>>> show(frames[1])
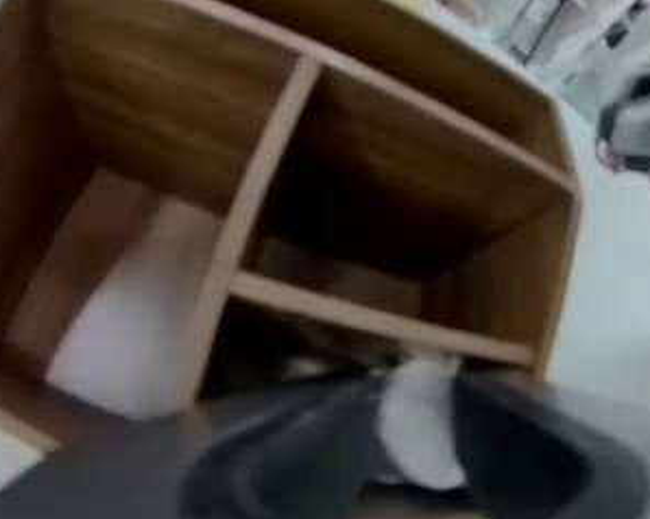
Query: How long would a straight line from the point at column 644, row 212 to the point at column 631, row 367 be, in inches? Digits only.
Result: 9.4
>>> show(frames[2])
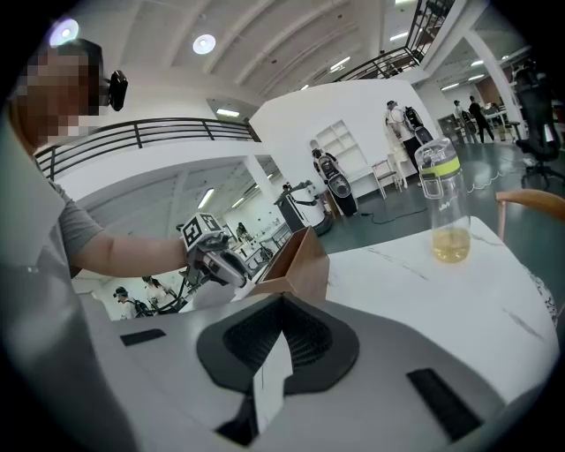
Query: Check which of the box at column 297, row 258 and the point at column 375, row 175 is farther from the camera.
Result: point at column 375, row 175
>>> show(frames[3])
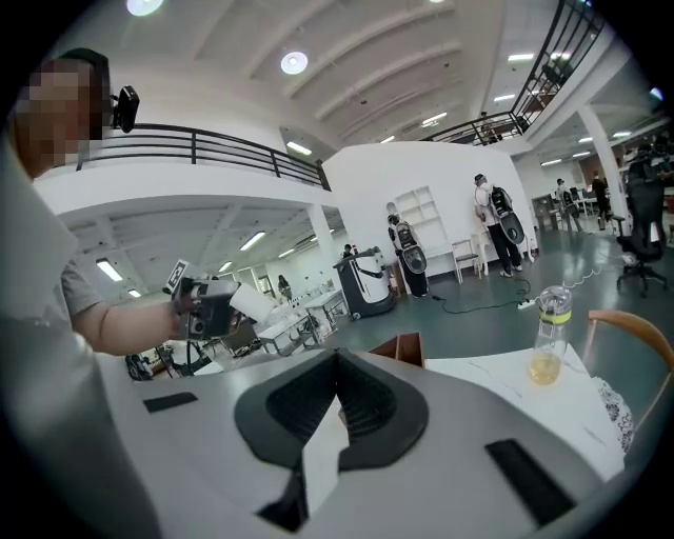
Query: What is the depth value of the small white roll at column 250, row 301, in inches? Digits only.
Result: 8.3
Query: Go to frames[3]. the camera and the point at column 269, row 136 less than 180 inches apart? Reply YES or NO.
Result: YES
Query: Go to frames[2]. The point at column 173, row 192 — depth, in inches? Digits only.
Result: 99.6
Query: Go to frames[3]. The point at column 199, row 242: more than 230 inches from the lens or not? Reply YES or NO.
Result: NO
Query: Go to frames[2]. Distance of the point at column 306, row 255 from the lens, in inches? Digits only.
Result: 9.6
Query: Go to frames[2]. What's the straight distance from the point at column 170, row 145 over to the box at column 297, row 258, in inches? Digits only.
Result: 105.4
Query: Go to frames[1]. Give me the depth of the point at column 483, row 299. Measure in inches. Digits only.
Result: 5.0
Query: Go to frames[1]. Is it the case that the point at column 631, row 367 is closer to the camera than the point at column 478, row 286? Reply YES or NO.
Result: NO
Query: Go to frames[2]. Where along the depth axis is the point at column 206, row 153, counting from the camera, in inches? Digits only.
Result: 80.7
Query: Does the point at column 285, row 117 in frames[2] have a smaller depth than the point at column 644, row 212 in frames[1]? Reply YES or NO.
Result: NO
